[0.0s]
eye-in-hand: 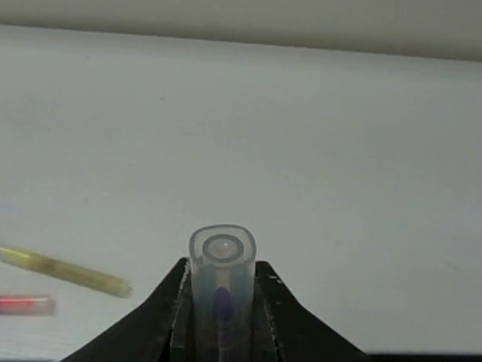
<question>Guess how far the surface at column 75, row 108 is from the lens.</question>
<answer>Around 20.8 in</answer>
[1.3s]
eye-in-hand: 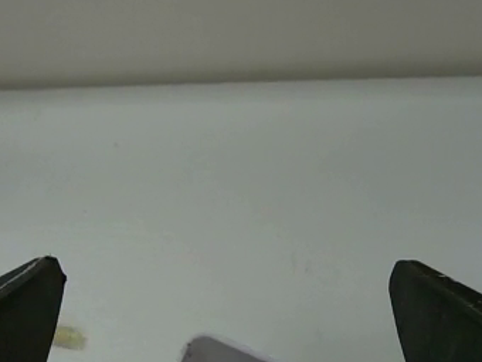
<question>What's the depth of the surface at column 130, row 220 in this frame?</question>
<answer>Around 17.7 in</answer>
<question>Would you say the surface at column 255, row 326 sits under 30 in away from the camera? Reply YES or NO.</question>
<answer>YES</answer>
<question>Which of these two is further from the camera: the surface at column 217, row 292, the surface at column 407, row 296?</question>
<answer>The surface at column 217, row 292</answer>
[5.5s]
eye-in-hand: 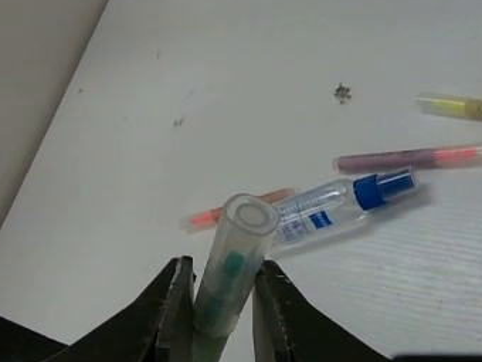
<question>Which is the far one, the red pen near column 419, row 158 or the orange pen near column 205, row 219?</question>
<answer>The orange pen</answer>
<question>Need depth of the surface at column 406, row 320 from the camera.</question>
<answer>Around 13.8 in</answer>
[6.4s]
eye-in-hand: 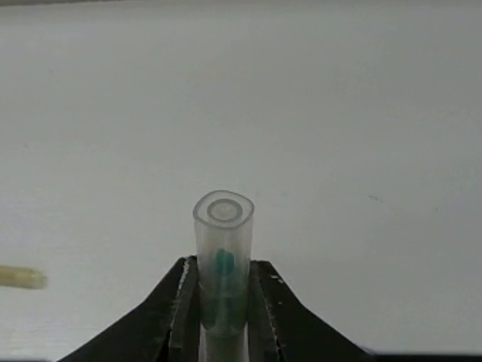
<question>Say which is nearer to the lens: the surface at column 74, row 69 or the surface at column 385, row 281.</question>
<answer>The surface at column 385, row 281</answer>
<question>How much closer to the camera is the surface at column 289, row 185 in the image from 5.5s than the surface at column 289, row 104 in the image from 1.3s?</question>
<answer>3.1 in</answer>
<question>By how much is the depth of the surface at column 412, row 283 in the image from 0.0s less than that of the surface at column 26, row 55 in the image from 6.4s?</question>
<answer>3.0 in</answer>
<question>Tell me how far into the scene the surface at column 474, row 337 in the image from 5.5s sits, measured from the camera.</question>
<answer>Around 12.7 in</answer>
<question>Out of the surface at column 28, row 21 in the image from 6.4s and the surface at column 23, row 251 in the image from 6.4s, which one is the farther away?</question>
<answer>The surface at column 28, row 21 in the image from 6.4s</answer>
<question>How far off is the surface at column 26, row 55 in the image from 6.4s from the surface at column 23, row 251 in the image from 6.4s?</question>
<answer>Around 7.8 in</answer>
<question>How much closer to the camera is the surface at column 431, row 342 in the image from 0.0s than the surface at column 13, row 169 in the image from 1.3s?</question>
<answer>4.3 in</answer>
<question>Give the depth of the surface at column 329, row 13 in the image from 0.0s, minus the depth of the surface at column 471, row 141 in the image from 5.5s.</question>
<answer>6.7 in</answer>
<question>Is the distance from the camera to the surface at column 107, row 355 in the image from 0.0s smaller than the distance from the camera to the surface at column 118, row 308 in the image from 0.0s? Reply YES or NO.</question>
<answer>YES</answer>
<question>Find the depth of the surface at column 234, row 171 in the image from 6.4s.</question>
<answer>Around 17.0 in</answer>
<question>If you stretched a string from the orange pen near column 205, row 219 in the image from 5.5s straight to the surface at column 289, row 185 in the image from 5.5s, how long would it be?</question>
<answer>Around 3.5 in</answer>
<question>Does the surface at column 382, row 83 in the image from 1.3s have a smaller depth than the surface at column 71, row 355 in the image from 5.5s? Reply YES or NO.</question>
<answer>NO</answer>
